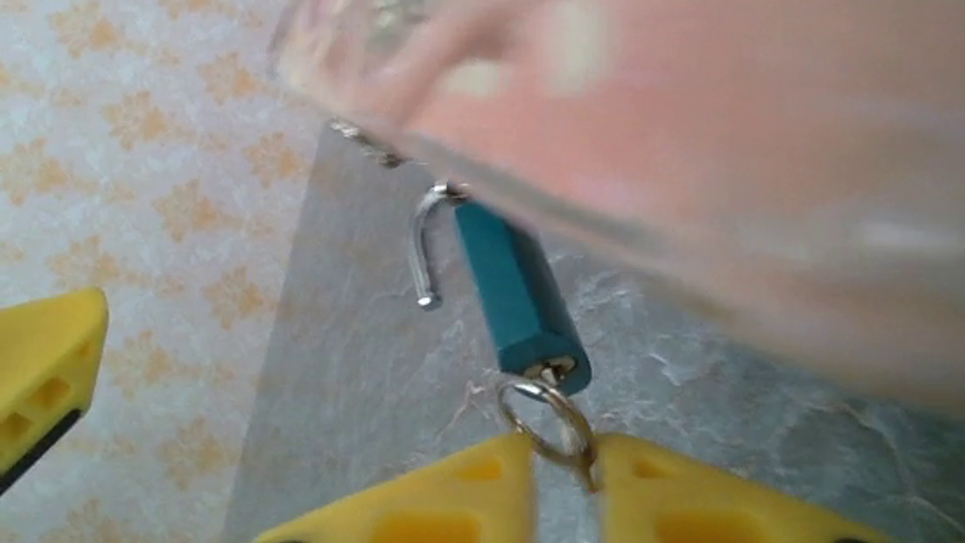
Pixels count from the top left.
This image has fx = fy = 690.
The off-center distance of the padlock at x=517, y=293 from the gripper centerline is 0.8 cm to the left.
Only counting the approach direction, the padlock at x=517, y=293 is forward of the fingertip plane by 1.6 cm.
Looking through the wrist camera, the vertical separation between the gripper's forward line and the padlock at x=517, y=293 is 1.7 cm up.
